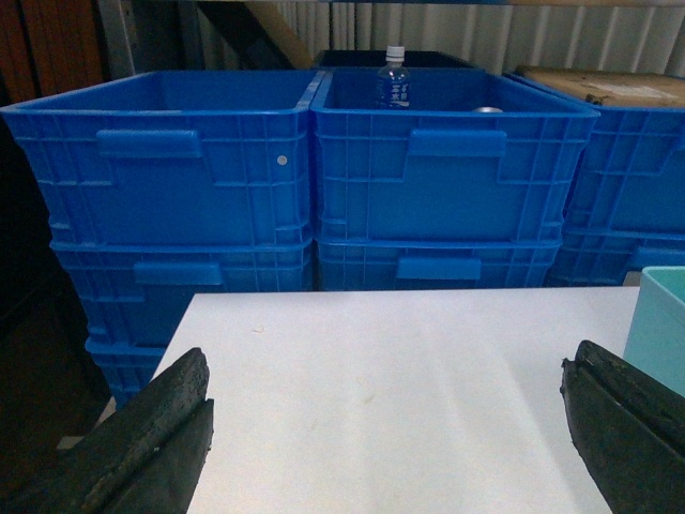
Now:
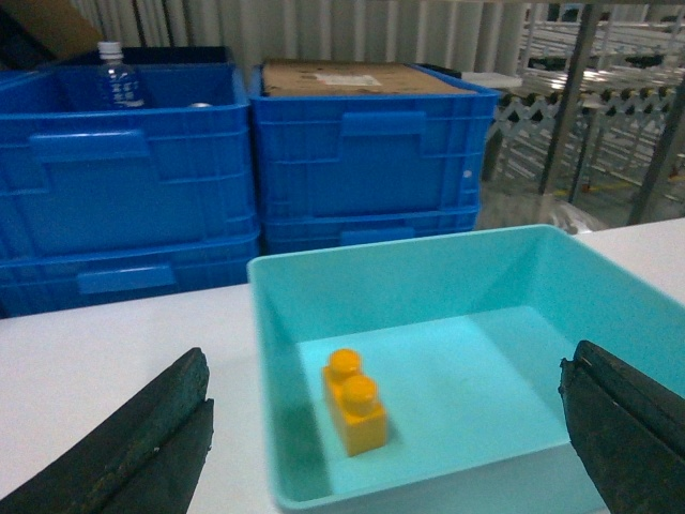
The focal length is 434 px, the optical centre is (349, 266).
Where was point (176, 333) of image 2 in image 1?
[507, 329]
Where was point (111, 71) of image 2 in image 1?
[391, 73]
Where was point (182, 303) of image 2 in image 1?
[495, 300]
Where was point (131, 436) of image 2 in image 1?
on the gripper
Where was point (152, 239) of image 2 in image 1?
[469, 235]
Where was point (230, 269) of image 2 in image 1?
[529, 272]
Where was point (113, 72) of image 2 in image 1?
[393, 74]
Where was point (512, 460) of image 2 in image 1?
out of view
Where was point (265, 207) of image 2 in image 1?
[563, 214]
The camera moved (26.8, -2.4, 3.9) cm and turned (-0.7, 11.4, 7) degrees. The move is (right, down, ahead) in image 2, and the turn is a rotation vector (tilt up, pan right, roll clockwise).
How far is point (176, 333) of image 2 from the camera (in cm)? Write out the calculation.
Match in image 1: (507, 329)
Lens distortion: small
Without the rotation = (507, 329) rotated by (0.7, -11.4, -7) degrees = (420, 307)
Disparity in x = 420 - 176 = 244 px
Pixels from centre = 420 - 349 = 71 px
Depth = (focal length × move right - pixels from centre × move ahead) / disparity = (434 × 26.8 - 71 × 3.9) / 244 = (11631.2 - 276.9) / 244 = 11354.3 / 244 = 46.5 cm
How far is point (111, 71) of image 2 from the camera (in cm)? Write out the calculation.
Match in image 1: (391, 73)
Lens distortion: small
Without the rotation = (391, 73) rotated by (0.7, -11.4, -7) degrees = (280, 67)
Disparity in x = 280 - 111 = 169 px
Pixels from centre = 280 - 349 = -69 px
Depth = (focal length × move right - pixels from centre × move ahead) / disparity = (434 × 26.8 - (-69) × 3.9) / 169 = (11631.2 - (-269.1)) / 169 = 11900.3 / 169 = 70.4 cm
